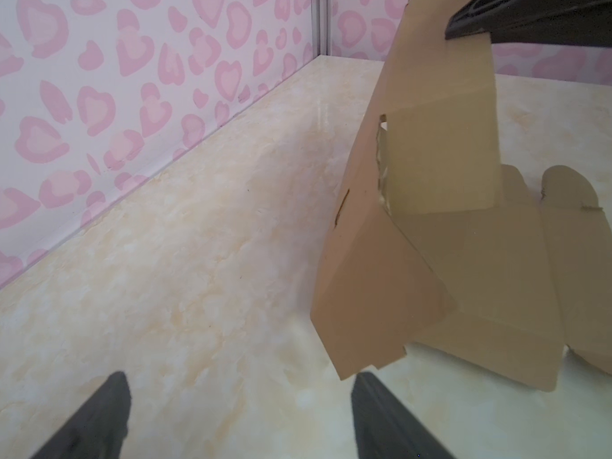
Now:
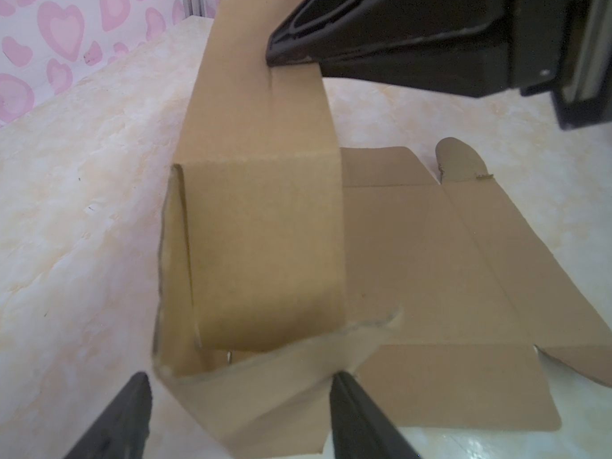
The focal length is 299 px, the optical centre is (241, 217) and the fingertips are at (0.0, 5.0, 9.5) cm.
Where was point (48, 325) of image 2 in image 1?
[243, 284]
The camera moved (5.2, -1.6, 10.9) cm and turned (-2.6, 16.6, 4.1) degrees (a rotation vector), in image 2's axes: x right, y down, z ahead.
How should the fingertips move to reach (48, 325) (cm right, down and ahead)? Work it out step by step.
Same point in image 1: (243, 284)
Lens distortion: small
Without the rotation = (243, 284) rotated by (2.6, -16.6, -4.1) degrees = (159, 275)
Shift in x = 159 − 48 = 111 px
Pixels from centre = 159 − 241 = -82 px
Depth = (focal length × move right − pixels from centre × move ahead) ÷ shift = (299 × 5.2 − (-82) × 10.9) ÷ 111 = (1554.8 − (-893.8)) ÷ 111 = 2448.6 ÷ 111 = 22.1 cm
Right of the camera ≈ -14.2 cm
Down from the camera ≈ 7.4 cm
Offset = (right, down, depth) − fingertips = (-14.2, 7.4, 22.1) − (0.0, 5.0, 9.5) = (-14.2, 2.4, 12.6) cm
Would the fingertips close on that exact spot? no
